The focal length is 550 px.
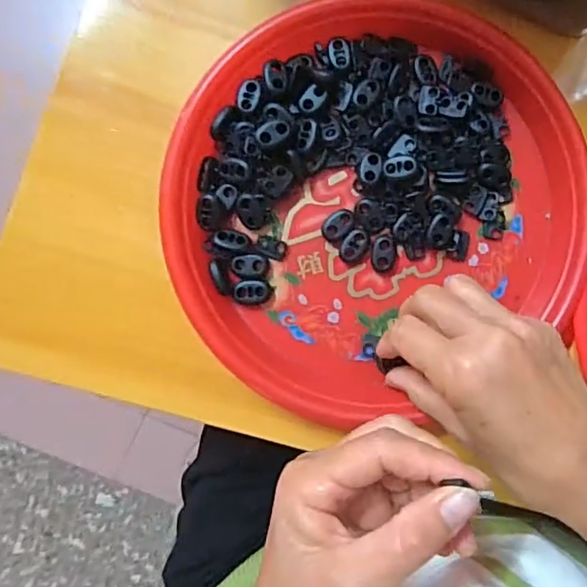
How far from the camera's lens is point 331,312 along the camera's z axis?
1.075 feet

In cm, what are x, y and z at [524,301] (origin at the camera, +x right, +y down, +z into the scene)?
(14.2, 0.5, 31.8)

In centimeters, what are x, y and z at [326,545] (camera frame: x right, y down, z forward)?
(1.6, 10.1, 23.5)

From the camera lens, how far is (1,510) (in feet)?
2.876

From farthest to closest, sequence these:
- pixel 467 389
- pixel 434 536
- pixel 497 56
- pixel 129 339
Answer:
pixel 129 339, pixel 497 56, pixel 467 389, pixel 434 536

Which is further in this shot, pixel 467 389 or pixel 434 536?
pixel 467 389

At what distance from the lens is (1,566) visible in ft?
2.903

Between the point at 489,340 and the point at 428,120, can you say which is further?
the point at 428,120

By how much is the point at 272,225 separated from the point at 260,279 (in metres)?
0.033

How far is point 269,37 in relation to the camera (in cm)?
29.8

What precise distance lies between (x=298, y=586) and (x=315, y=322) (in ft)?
0.453

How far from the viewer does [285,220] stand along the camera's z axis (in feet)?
1.069

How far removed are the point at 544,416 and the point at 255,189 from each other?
0.193m

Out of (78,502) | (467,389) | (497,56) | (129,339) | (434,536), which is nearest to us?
(434,536)

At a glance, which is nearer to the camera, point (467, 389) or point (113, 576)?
point (467, 389)

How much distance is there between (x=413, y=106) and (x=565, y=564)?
299 mm

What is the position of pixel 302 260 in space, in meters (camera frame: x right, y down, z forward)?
(0.007, -0.021, 0.326)

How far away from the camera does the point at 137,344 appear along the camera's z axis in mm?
347

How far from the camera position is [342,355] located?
327 millimetres

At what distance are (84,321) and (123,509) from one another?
609 mm

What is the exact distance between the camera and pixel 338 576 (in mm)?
225

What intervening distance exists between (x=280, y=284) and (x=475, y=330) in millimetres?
125

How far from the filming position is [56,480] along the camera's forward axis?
87.1 cm
